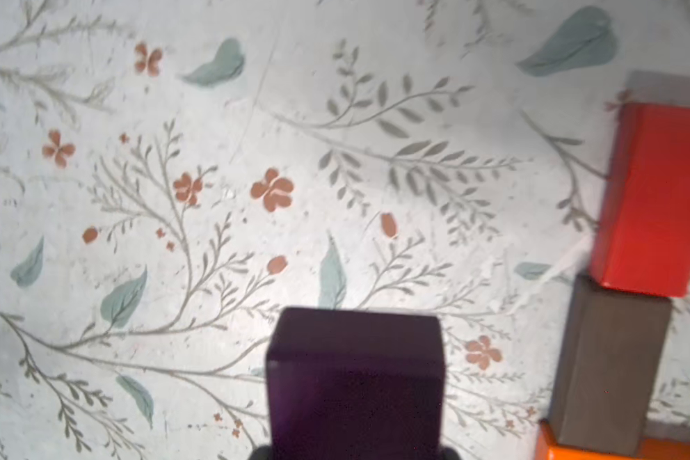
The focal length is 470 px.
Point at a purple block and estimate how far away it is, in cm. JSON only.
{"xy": [355, 367], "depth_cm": 7.3}
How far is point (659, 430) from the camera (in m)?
0.190
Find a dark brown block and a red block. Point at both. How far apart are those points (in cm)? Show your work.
Dark brown block: pixel (614, 323), depth ≈ 16.8 cm
Red block: pixel (670, 149), depth ≈ 15.5 cm
Difference in the image plane ≈ 5.8 cm
Depth difference = 16.8 - 15.5 = 1.3 cm
Distance = √(difference in the image plane² + depth difference²) = √(5.8² + 1.3²) = 5.9 cm
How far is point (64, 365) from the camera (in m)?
0.216
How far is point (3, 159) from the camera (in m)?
0.199
